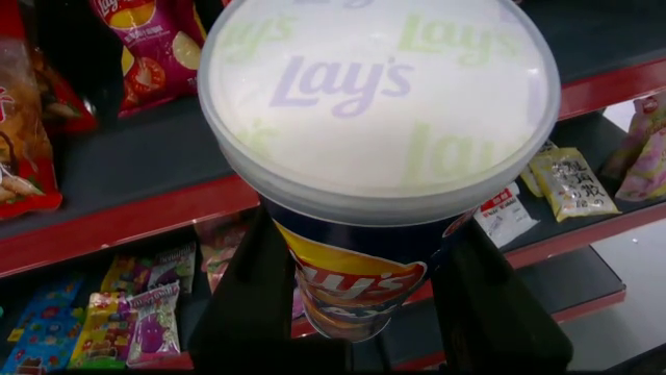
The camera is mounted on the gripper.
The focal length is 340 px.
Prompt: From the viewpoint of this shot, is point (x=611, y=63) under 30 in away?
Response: yes

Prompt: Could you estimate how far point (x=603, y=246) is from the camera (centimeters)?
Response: 121.7 cm from the camera.

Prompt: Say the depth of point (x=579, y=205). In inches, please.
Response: About 28.9 in from the camera.

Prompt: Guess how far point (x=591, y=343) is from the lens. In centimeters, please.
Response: The depth is 104.4 cm.

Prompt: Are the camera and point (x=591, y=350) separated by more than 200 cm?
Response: no

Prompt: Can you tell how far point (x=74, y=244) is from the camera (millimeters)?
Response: About 360 mm from the camera.

